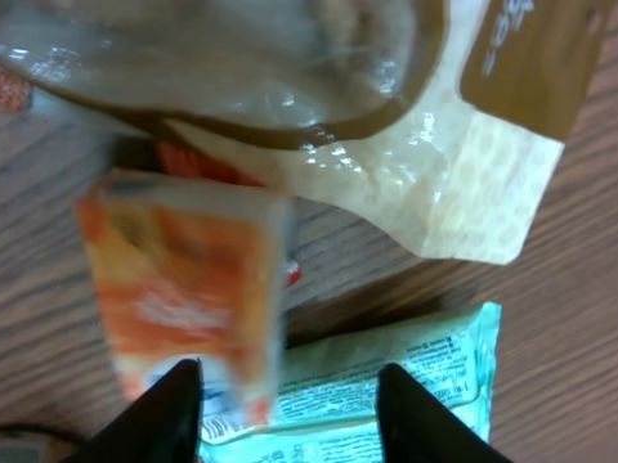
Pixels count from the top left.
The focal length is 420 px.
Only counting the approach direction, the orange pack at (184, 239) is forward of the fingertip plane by 2 cm.
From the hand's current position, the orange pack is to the left.
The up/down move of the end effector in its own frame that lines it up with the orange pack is 3 cm up.
